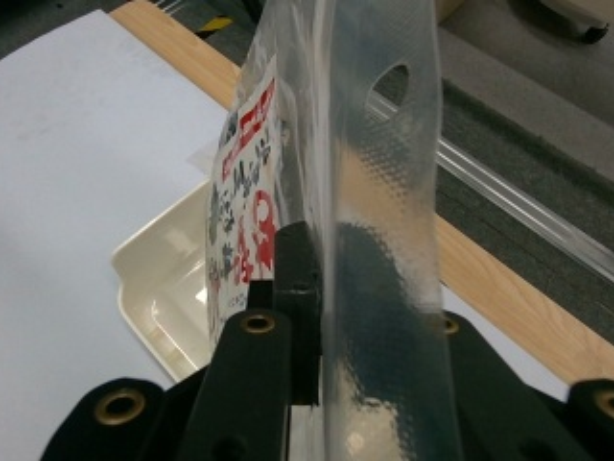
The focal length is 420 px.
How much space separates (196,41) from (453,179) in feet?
2.83

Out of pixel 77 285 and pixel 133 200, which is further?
pixel 133 200

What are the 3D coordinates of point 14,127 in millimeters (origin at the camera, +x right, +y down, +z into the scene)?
(-319, -112, 436)

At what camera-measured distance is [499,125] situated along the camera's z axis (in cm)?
127.7

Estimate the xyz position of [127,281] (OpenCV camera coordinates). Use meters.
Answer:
(-0.140, 0.040, 0.318)

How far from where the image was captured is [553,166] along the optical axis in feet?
4.01

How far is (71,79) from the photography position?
18.55 inches

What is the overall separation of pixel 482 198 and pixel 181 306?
100.9 cm

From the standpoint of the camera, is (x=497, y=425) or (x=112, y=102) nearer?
(x=497, y=425)

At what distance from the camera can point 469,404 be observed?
0.190 feet

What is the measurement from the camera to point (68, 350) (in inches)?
13.43

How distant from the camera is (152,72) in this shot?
485 mm

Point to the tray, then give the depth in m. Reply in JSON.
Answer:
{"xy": [160, 289], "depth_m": 0.360}

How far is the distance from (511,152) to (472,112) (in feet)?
0.56

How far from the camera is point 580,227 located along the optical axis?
1140 mm

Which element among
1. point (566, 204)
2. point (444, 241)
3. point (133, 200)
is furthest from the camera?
point (566, 204)

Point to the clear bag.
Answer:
[342, 193]

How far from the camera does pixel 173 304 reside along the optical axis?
0.36 m

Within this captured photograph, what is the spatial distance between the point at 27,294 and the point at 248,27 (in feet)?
4.33
